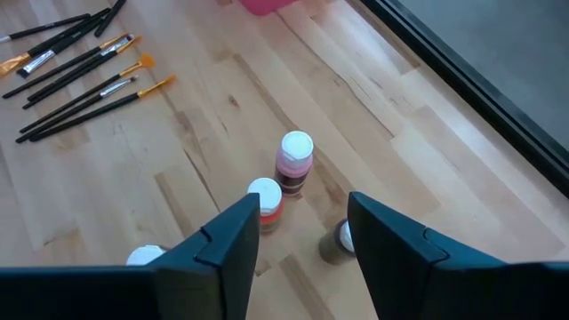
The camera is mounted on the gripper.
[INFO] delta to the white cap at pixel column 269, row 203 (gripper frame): Left by 0.021 m; down by 0.055 m; forward by 0.099 m
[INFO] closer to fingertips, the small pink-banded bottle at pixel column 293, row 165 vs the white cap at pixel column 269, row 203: The white cap
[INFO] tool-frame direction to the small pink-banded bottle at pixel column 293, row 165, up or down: Down
